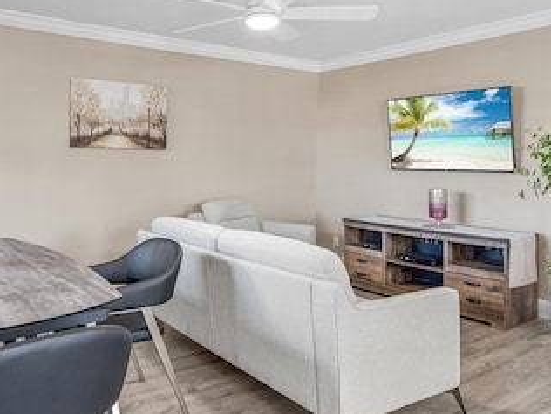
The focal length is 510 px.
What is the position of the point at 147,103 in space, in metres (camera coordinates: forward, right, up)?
(4.81, -1.24, 1.00)

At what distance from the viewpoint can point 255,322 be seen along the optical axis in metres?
2.70

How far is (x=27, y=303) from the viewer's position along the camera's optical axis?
1904 millimetres

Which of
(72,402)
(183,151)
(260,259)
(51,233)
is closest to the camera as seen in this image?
(72,402)

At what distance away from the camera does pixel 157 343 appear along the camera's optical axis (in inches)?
105

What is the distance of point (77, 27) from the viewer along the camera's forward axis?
4.32 meters

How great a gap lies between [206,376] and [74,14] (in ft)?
9.89

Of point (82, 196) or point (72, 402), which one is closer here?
point (72, 402)

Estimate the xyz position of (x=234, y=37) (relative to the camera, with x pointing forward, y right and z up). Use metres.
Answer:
(4.85, -0.41, 1.66)

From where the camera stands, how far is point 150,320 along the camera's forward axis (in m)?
2.60

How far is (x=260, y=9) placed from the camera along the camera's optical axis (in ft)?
8.95

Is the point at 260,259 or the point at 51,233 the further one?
the point at 51,233

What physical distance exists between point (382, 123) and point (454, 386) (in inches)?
132

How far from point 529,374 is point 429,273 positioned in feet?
5.81

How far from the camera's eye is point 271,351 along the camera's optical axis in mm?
2628

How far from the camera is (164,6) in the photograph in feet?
12.6

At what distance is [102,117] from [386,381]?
3.39 meters

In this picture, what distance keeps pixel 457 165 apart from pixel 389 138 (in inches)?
32.8

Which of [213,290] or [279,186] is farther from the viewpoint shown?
[279,186]

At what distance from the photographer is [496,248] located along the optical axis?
175 inches

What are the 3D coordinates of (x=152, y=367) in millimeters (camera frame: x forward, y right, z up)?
(3313, -783, -995)

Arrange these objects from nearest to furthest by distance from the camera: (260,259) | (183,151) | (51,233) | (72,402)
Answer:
(72,402) < (260,259) < (51,233) < (183,151)

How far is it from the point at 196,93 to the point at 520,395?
3760mm
